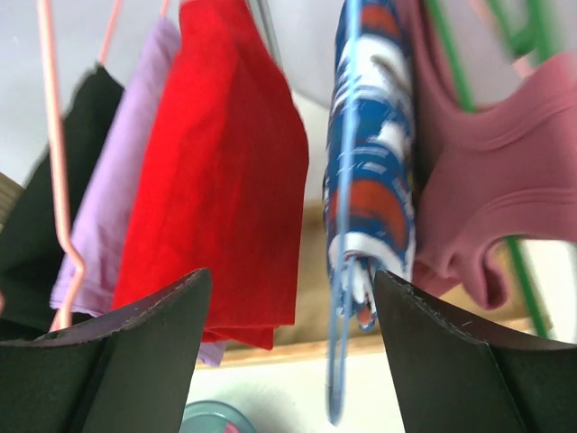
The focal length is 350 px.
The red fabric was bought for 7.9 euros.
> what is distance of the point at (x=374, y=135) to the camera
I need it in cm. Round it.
~26 centimetres
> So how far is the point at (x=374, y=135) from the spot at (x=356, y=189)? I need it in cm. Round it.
~5 centimetres
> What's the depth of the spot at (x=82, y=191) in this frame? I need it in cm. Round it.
~30 centimetres
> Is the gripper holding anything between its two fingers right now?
No, it's empty.
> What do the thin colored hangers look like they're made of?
They seem to be made of plastic, or of wire with a plastic coating.
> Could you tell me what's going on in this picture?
A gripper with two dark fingers is reaching toward a row of hanging clothes or fabrics. They come in black, lavender, red, a blue-and-white pattern and a dusty mauve, with thin colored hangers among them. Part of a round teal object shows near the bottom edge.
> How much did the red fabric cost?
7.9 euros
